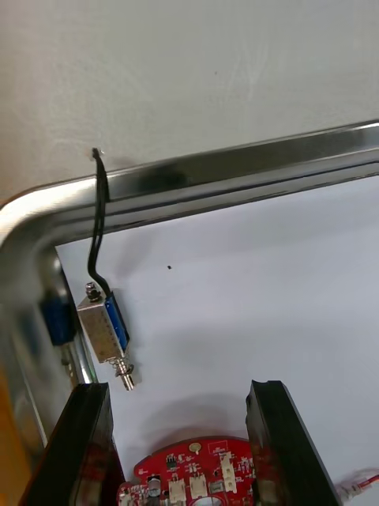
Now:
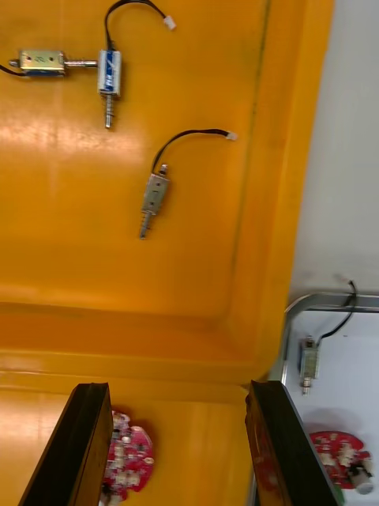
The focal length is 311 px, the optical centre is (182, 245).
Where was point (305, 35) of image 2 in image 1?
out of view
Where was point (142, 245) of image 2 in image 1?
out of view
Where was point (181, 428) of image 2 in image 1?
out of view
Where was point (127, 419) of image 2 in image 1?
out of view
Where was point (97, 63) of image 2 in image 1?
out of view
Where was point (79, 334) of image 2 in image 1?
out of view
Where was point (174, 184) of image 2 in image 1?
out of view
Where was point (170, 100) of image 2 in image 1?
out of view
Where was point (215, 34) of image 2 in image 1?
out of view
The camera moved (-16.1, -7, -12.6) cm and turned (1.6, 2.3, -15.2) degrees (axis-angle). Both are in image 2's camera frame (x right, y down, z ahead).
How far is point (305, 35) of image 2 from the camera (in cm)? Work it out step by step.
Same point in image 1: out of view, so can't triangulate
Estimated depth: about 17.7 cm
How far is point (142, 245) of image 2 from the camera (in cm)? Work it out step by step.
Same point in image 1: out of view, so can't triangulate
Estimated depth: about 25.4 cm
